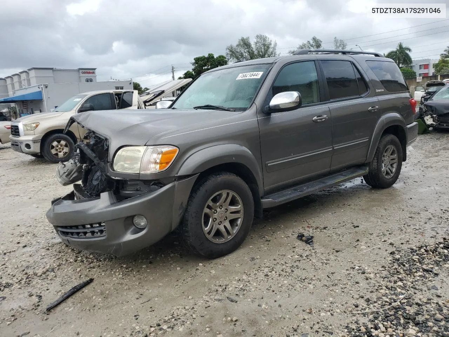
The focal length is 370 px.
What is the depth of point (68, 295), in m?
2.871
